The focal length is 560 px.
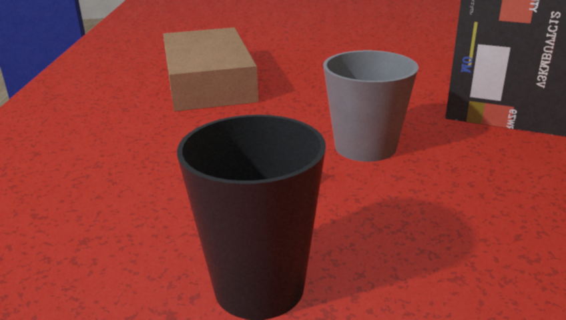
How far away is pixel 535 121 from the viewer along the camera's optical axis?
0.56 metres

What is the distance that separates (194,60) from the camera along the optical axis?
2.113ft

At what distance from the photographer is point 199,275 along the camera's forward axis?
38.4 cm

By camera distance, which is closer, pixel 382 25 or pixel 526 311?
pixel 526 311

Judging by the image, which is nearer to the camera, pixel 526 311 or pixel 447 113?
pixel 526 311

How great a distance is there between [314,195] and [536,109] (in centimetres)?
34.0

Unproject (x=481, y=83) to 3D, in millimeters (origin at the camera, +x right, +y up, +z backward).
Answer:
(201, 78, -563)

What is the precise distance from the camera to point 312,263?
15.45 inches

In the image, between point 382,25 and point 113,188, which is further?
point 382,25

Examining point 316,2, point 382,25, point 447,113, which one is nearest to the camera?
point 447,113

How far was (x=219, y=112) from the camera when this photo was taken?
62.4 centimetres

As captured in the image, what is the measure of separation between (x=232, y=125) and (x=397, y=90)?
0.18m

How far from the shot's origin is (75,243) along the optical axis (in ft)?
1.38

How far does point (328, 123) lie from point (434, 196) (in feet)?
0.55

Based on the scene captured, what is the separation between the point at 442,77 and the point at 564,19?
20.6 centimetres

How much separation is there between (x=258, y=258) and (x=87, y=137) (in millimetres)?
331

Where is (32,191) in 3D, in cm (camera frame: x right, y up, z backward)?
(-21.9, -2.7, -48.6)

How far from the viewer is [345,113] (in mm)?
496

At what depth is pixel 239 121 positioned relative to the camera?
35.4 cm

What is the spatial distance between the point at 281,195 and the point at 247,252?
4.3cm

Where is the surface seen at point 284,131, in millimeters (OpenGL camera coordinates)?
(1, 18, -353)

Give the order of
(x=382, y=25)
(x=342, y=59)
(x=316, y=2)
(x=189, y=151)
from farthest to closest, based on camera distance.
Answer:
(x=316, y=2) > (x=382, y=25) > (x=342, y=59) > (x=189, y=151)

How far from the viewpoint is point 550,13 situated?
50.9 centimetres
